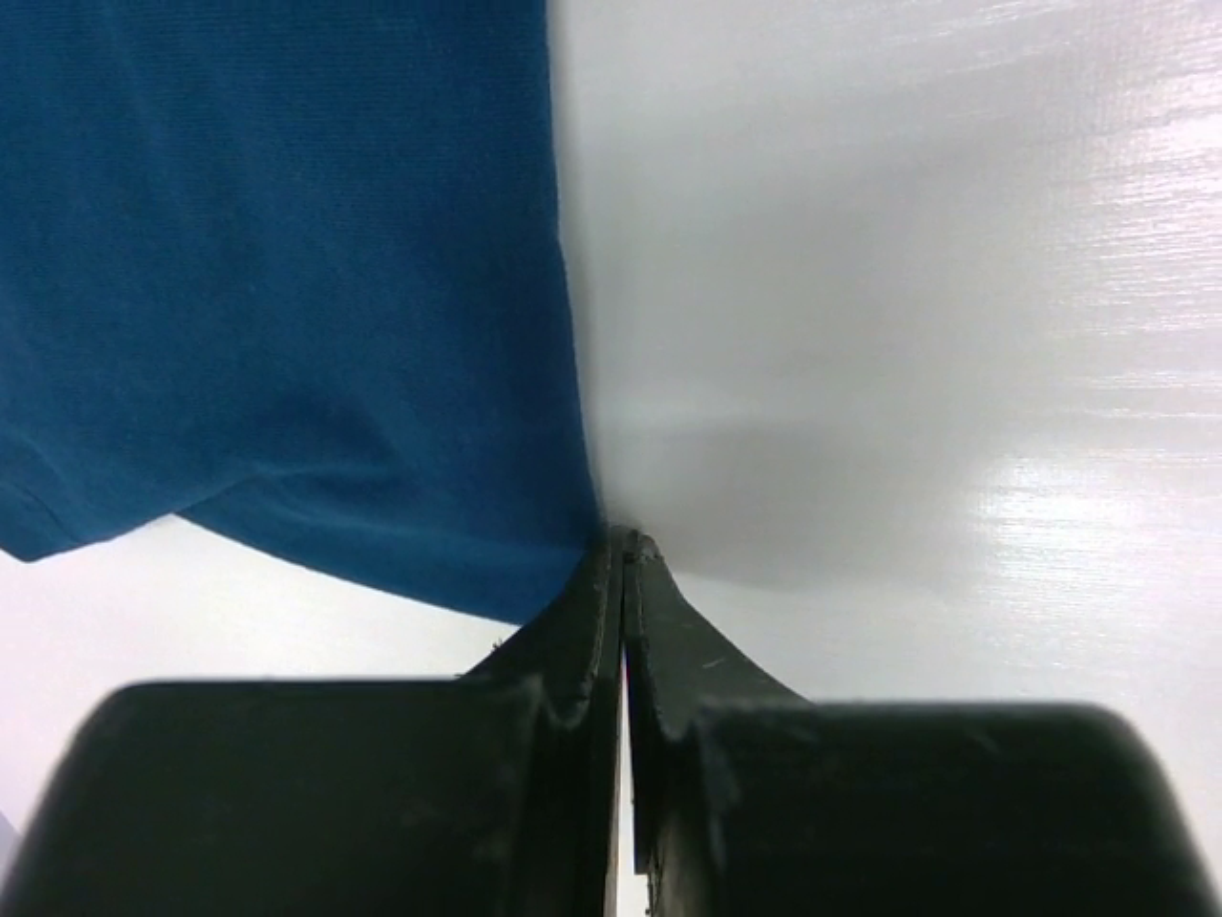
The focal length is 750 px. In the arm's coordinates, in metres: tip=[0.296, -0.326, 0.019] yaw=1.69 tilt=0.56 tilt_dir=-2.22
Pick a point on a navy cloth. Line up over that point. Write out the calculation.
Navy cloth: pixel (287, 329)
Spot straight below the gripper: (629, 550)
Gap right in the image: about -0.065 m
Gap up in the image: about 0.043 m
Image right, in the arm's axes = (cos(yaw), sin(yaw)) = (cos(1.69), sin(1.69)) = (-0.119, 0.993)
Image up, in the arm's axes = (-sin(yaw), cos(yaw)) = (-0.993, -0.119)
Move = gap right * image right + gap up * image up = -0.065 * (-0.119, 0.993) + 0.043 * (-0.993, -0.119) = (-0.035, -0.070) m
Goal = tip + move = (0.296, -0.326) + (-0.035, -0.070) = (0.261, -0.396) m
Length of the move = sqrt((-0.035)^2 + (-0.070)^2) = 0.078 m
Lined up already (within 0.02 m)? 0.078 >= 0.02, so no
